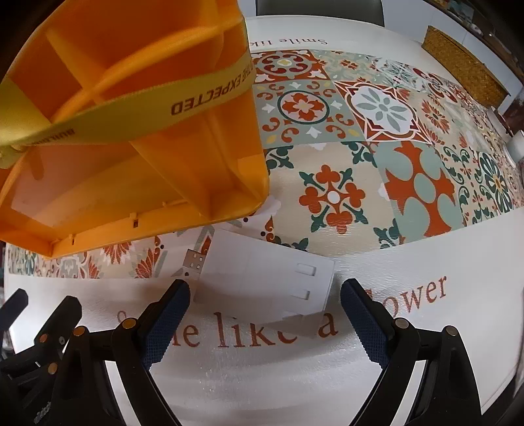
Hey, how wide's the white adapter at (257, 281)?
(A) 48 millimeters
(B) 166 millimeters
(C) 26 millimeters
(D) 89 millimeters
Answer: A
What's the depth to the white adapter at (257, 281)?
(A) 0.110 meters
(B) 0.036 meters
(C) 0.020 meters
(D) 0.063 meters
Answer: A
